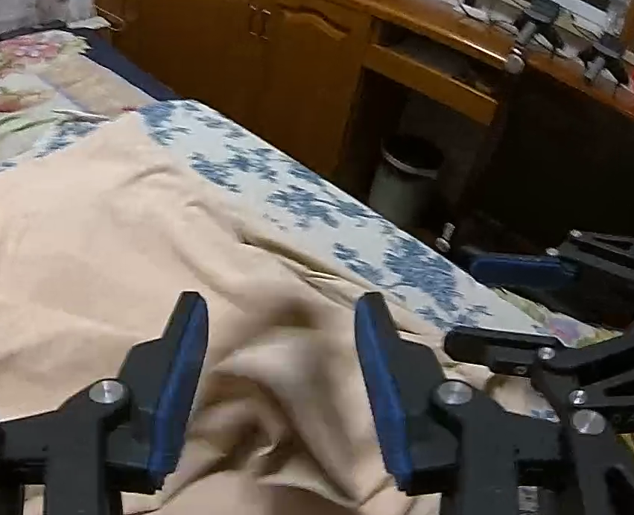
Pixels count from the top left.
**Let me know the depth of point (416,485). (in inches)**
It's about 3.0in away.

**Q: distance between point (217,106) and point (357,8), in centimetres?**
Estimated: 69.5cm.

